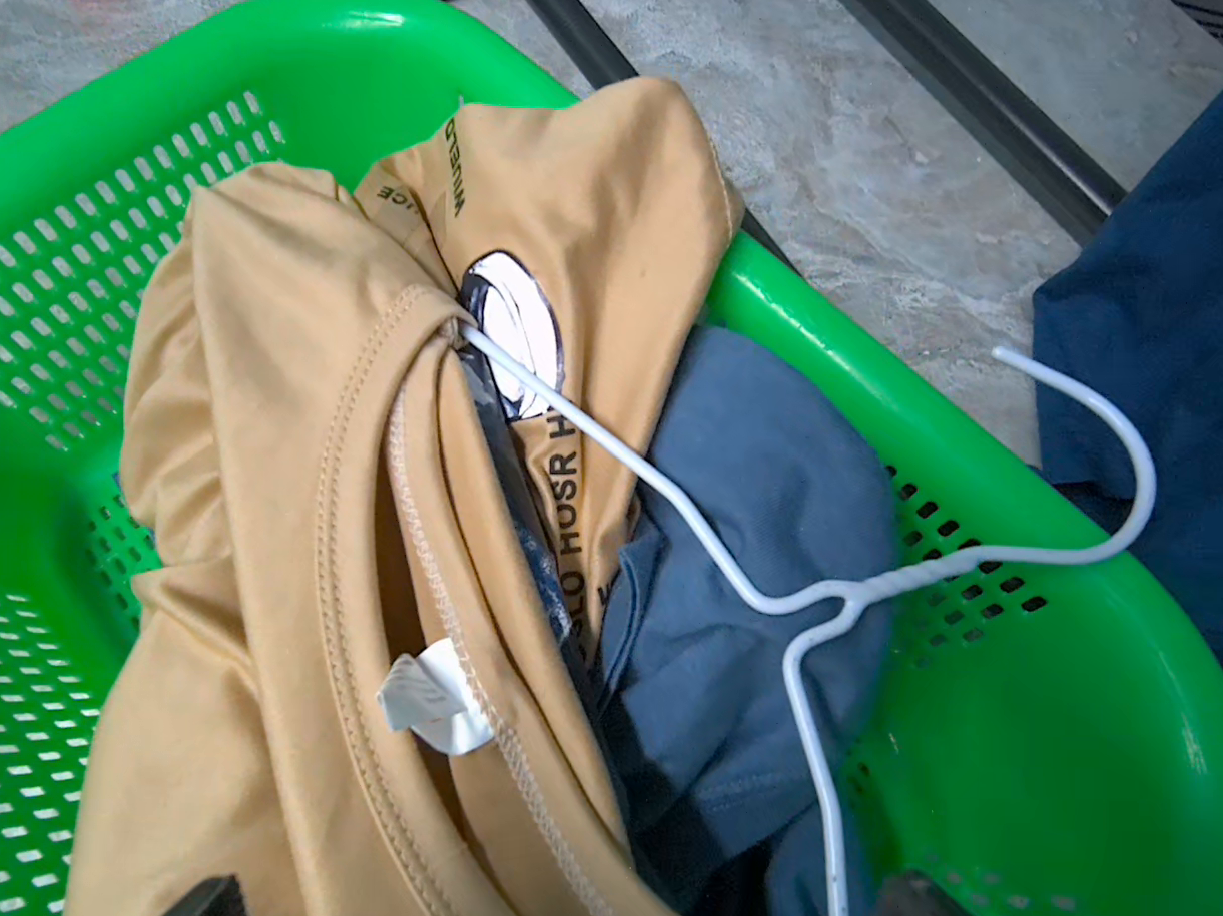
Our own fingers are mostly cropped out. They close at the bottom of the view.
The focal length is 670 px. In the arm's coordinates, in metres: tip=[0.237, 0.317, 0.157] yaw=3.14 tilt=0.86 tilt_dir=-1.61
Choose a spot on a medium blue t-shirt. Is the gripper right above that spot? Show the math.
Medium blue t-shirt: at (743, 516)
Spot straight below the gripper: (538, 882)
Error right in the image ≈ 0.052 m
Error up in the image ≈ 0.081 m
Image right, in the arm's axes = (cos(yaw), sin(yaw)) = (cos(3.14), sin(3.14)) = (-1.000, 0.002)
Image up, in the arm's axes = (-sin(yaw), cos(yaw)) = (-0.002, -1.000)
Move = error right × image right + error up × image up = 0.052 × (-1.000, 0.002) + 0.081 × (-0.002, -1.000) = (-0.052, -0.081) m
Target = tip + move = (0.237, 0.317) + (-0.052, -0.081) = (0.185, 0.236) m
Distance to move = √((-0.052)² + (-0.081)²) = 0.096 m
Lined up (within 0.02 m)? 0.096 ≥ 0.02, so no
